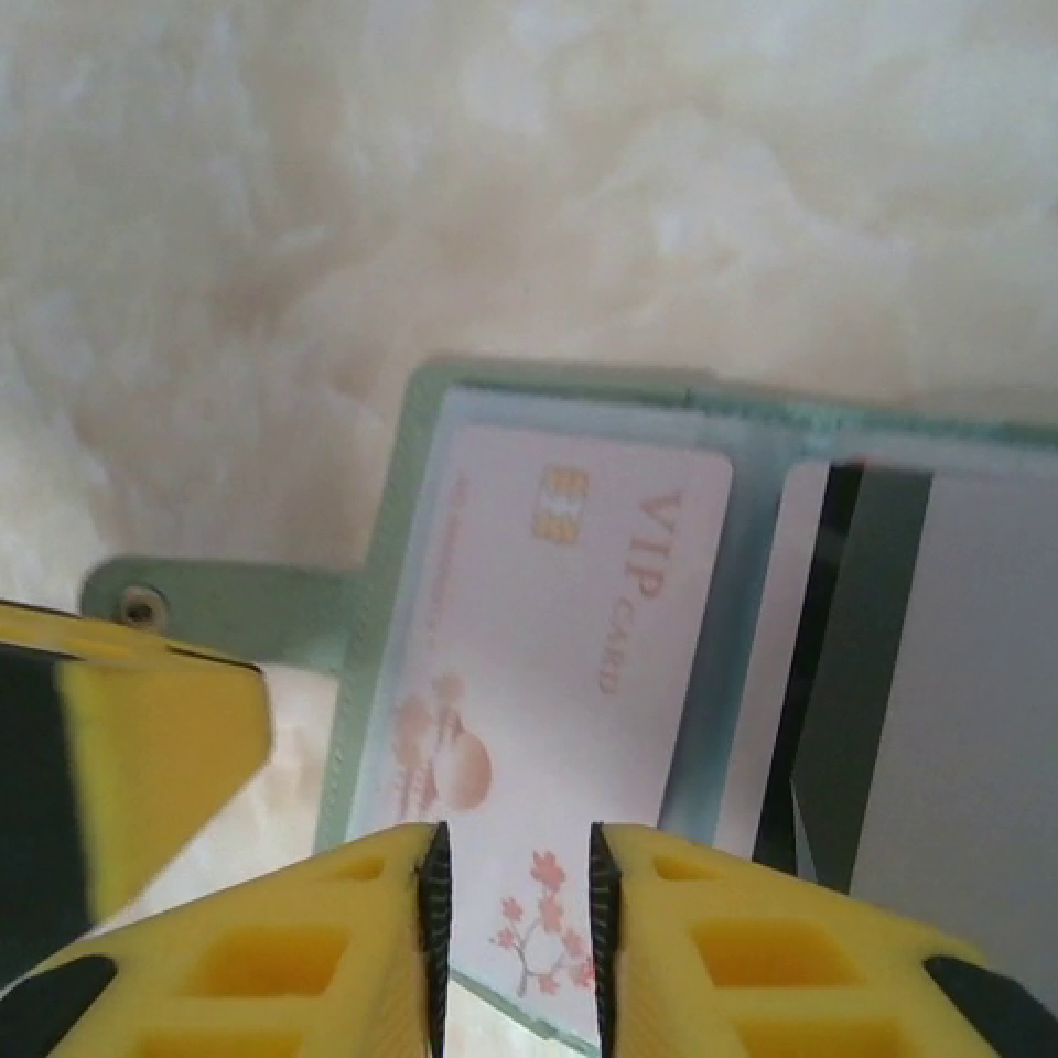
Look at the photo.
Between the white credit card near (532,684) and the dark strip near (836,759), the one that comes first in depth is the dark strip.
